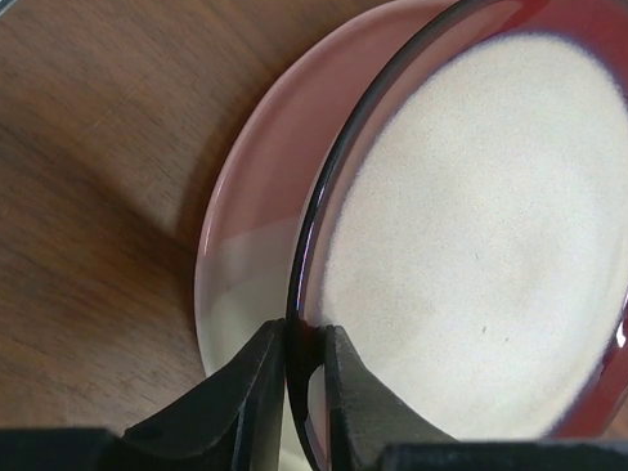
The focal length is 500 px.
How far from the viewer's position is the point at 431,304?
19.5cm

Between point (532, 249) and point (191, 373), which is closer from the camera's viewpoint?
point (191, 373)

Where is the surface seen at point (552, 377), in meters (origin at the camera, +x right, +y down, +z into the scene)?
(0.114, 0.068, 0.232)

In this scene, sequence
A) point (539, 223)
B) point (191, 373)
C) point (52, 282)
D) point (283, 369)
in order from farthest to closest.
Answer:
point (539, 223) > point (191, 373) > point (52, 282) > point (283, 369)

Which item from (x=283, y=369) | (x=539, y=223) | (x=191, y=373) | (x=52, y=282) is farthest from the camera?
(x=539, y=223)

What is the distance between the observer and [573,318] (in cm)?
23.3

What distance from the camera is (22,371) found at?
0.152m

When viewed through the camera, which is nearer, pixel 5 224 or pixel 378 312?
pixel 5 224

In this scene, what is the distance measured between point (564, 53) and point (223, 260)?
151 millimetres

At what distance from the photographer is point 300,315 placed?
13.4cm

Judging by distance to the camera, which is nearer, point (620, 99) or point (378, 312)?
point (378, 312)

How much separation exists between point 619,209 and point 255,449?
8.64 inches

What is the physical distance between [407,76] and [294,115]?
3.8cm

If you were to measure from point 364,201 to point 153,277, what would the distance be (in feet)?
0.241

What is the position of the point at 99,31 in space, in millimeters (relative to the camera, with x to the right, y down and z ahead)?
(-61, -58, 146)

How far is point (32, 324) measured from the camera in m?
0.151

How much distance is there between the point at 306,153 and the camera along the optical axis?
0.176m

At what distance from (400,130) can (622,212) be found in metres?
0.136

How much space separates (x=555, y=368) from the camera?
23.2 centimetres

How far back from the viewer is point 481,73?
178 mm

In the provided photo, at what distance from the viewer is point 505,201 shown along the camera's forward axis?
0.201 m

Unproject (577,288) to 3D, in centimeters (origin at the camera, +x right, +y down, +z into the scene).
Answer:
(12.5, 2.5, 23.1)

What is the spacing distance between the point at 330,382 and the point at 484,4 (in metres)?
0.129
